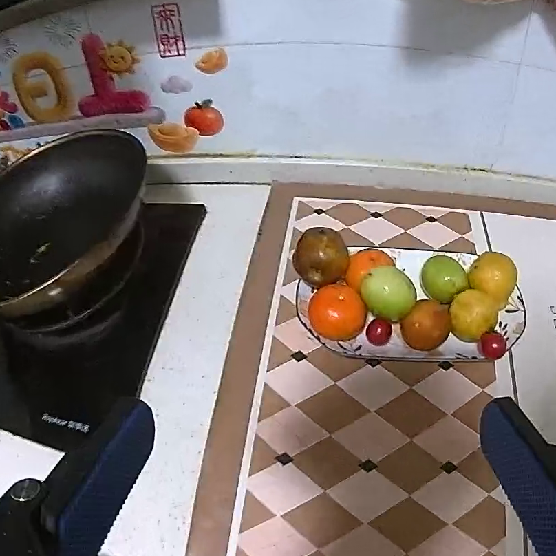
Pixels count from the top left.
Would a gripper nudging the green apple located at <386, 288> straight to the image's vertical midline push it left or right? left
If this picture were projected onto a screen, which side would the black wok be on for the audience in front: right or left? left
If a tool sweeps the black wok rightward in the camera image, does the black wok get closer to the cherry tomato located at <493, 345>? yes
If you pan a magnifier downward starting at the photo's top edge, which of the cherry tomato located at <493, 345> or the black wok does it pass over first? the black wok
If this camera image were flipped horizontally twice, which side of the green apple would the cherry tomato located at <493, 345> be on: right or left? right
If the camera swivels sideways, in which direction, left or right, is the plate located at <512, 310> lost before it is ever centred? left
